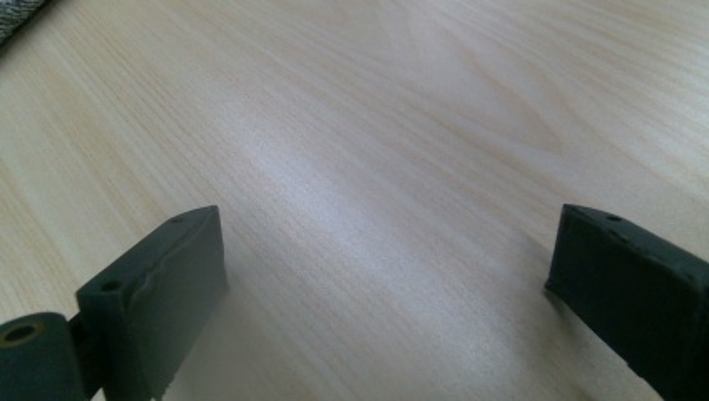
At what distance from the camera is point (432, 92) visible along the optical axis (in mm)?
130

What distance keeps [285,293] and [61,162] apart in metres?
0.089

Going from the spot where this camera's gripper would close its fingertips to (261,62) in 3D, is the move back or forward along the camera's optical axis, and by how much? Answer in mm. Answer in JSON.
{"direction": "forward", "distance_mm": 26}

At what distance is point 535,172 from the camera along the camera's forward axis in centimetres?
11.5

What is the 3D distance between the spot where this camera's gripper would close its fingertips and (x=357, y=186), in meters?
0.013

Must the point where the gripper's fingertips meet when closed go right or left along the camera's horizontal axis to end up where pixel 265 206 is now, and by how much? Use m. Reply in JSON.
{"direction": "left", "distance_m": 0.036}

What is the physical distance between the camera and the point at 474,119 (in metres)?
0.125

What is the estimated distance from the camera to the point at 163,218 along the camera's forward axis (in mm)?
110

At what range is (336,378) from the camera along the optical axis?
8.9 cm

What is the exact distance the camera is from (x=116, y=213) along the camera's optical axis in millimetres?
110

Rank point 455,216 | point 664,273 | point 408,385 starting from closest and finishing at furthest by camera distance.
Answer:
point 664,273, point 408,385, point 455,216

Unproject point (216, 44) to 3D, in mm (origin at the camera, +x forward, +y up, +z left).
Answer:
(144, 62, 55)

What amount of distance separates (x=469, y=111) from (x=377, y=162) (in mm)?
39

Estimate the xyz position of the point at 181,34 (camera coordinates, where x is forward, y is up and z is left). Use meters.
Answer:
(0.147, 0.068, 0.070)

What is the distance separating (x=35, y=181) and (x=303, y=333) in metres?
0.101

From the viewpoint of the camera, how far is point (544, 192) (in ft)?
0.365

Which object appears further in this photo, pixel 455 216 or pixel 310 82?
pixel 310 82

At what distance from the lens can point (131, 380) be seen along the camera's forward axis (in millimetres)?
56

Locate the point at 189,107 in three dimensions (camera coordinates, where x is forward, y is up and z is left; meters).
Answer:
(0.129, 0.033, 0.058)

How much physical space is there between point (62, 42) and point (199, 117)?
0.248 ft

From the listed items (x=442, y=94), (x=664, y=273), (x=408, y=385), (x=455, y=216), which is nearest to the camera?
(x=664, y=273)

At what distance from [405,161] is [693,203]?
0.286ft

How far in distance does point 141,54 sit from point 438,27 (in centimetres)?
11.9

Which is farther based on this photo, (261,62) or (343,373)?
(261,62)

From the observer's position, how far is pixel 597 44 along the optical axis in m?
0.141

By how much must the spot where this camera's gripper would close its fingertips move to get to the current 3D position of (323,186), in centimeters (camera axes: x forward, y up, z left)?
(0.1, 1.1, 1.8)

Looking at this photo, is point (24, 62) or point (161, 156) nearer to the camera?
point (161, 156)
